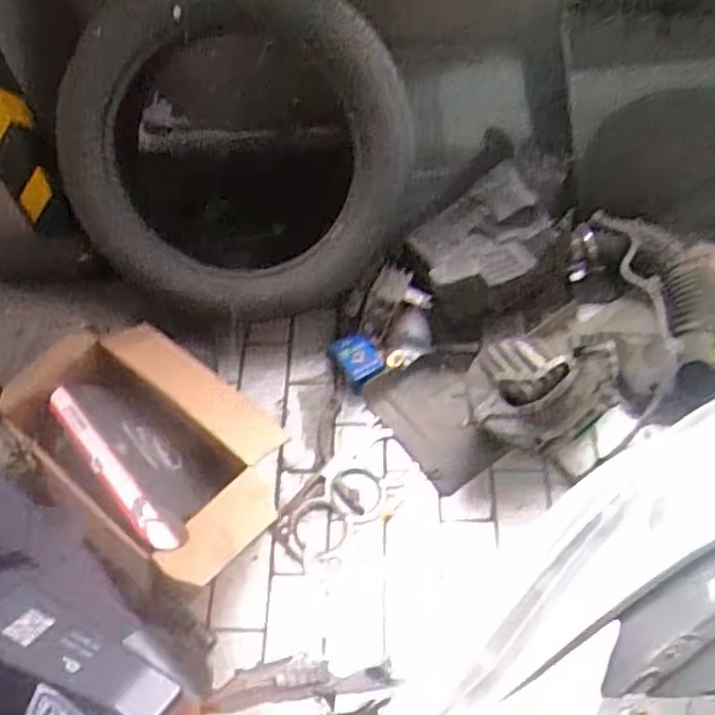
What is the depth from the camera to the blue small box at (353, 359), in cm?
148.8
